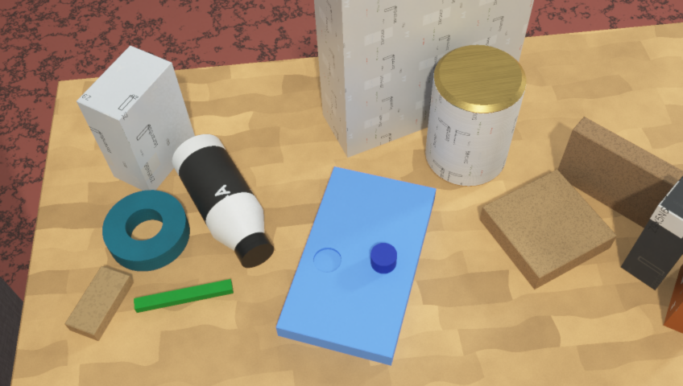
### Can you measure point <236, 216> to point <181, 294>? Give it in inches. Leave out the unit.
3

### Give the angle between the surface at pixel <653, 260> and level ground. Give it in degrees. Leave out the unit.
90

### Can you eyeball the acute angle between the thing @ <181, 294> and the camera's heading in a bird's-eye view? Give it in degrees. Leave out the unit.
80

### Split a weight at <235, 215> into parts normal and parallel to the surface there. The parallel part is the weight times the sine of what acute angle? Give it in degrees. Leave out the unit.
24

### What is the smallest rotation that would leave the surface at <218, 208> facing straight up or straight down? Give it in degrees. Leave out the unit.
27

